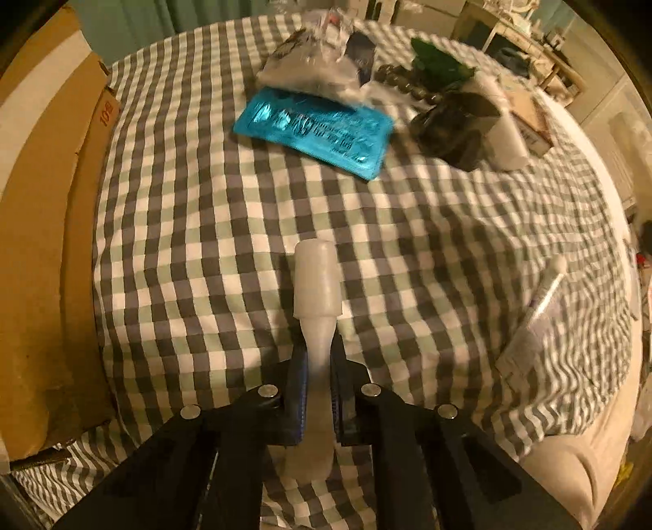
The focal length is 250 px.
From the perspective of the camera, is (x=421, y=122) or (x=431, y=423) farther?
(x=421, y=122)

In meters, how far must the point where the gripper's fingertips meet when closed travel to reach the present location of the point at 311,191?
0.083

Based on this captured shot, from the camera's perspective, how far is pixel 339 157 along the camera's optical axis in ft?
0.440

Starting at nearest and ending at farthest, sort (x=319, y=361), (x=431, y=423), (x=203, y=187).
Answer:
(x=431, y=423) < (x=319, y=361) < (x=203, y=187)

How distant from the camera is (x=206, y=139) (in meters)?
0.135

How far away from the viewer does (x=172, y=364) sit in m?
0.109

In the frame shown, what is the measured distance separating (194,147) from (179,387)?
14.4cm

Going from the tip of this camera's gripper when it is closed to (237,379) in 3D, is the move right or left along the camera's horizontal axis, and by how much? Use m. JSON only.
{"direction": "left", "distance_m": 0.037}

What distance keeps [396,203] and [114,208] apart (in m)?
0.181

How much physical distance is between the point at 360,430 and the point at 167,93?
10.26 inches

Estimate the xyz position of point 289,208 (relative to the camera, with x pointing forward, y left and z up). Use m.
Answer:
(0.130, 0.014, 0.038)

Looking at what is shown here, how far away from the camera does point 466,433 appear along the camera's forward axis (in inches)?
2.11

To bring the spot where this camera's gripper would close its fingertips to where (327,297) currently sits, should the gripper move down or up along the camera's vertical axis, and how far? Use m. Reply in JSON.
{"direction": "up", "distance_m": 0.027}

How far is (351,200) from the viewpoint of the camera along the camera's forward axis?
0.135 metres

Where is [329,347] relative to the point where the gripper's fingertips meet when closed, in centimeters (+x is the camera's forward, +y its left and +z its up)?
(-2.4, -0.6, 0.5)

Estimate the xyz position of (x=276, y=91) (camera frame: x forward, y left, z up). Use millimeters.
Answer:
(133, 26, 127)

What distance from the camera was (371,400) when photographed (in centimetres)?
7.4

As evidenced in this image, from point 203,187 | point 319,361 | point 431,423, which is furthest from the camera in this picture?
point 203,187

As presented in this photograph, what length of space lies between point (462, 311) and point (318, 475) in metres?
0.117

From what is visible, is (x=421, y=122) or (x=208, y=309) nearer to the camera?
(x=208, y=309)

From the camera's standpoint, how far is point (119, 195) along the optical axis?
0.402 ft

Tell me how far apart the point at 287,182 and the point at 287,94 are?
6.9cm

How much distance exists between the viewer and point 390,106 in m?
0.152

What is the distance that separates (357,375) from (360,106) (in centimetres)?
16.0

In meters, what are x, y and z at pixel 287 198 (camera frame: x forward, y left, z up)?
(0.131, 0.016, 0.044)

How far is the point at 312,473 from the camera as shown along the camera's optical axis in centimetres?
9.7

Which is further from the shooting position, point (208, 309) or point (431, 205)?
point (431, 205)
